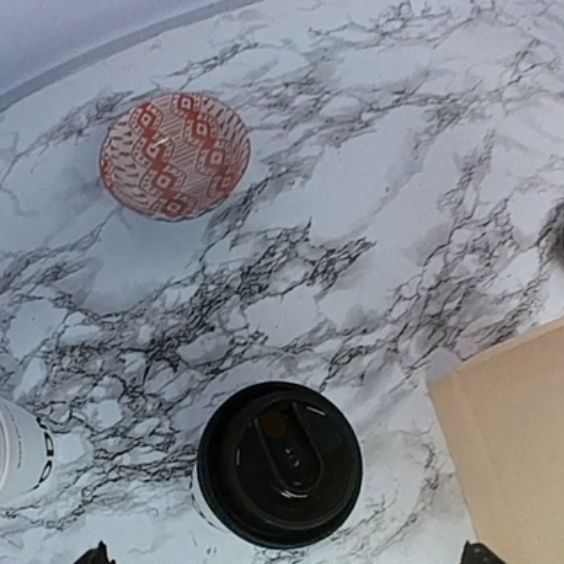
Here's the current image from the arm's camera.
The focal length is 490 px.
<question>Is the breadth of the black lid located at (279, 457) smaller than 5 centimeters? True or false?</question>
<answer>false</answer>
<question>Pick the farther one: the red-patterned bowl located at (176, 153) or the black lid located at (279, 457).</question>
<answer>red-patterned bowl</answer>
